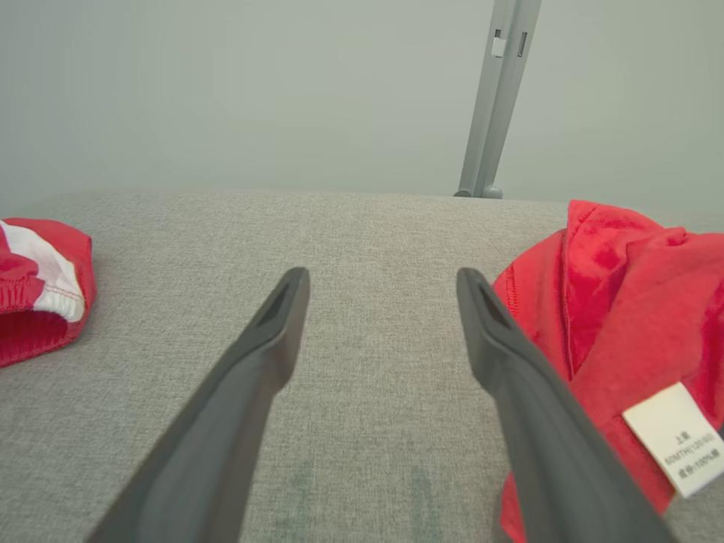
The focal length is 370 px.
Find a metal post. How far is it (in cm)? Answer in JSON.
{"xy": [490, 106], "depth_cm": 61.7}
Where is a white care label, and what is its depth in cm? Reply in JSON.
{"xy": [664, 419], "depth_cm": 12.9}
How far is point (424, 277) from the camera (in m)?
0.26
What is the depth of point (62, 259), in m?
0.21
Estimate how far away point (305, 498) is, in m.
0.15
